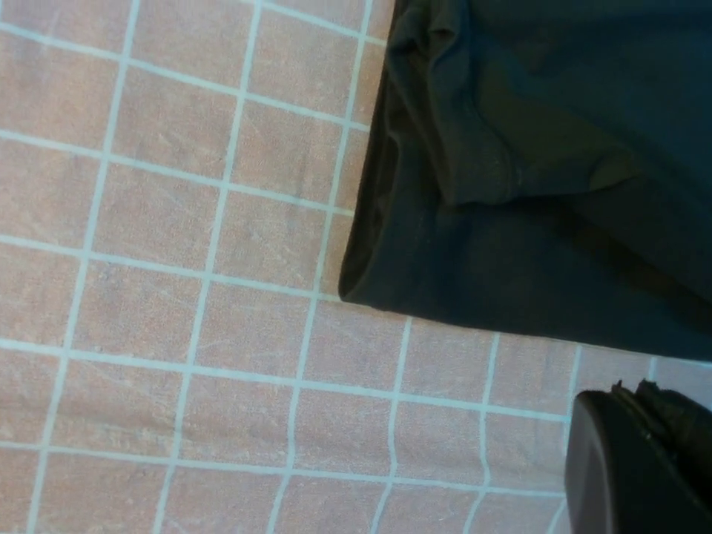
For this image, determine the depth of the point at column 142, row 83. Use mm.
281 millimeters.

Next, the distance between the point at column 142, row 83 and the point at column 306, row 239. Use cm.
9.5 centimeters.

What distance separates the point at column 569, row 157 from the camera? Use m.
0.301 meters.

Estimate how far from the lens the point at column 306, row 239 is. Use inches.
12.0 inches.

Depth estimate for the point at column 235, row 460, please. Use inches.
11.6 inches.

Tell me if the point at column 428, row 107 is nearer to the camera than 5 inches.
No.

